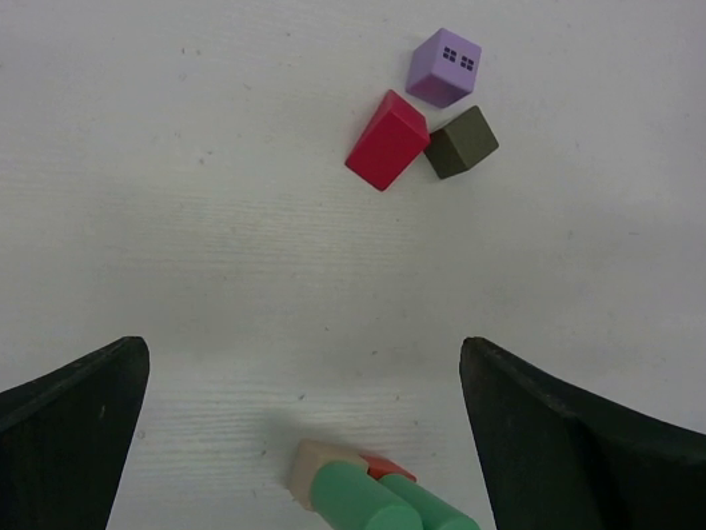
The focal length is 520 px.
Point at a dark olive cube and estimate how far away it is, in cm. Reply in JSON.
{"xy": [463, 142], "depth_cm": 29.8}
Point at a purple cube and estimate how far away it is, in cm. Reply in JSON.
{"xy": [446, 67], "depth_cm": 29.4}
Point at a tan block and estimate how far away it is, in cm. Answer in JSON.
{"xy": [308, 458], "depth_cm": 27.0}
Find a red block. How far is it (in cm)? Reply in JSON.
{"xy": [389, 467], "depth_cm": 28.2}
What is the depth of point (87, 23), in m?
0.25
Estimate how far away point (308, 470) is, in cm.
26.5
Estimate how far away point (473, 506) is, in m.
0.33
